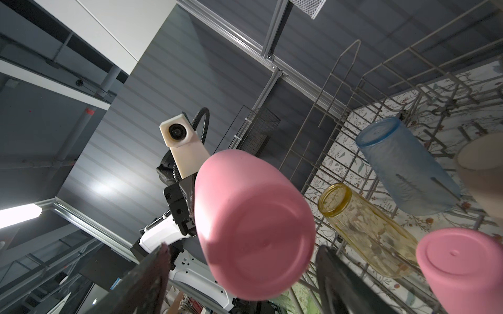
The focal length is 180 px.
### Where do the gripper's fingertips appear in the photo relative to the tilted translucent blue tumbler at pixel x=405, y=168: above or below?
The gripper's fingertips appear below the tilted translucent blue tumbler at pixel x=405, y=168 in the photo.

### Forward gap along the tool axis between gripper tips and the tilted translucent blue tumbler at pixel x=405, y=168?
16.2 cm forward.

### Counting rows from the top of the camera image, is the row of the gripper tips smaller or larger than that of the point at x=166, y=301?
The row number is smaller for the gripper tips.

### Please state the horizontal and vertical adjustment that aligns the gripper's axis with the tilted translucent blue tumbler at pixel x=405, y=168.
You'd move 24.8 cm right and 5.1 cm down.

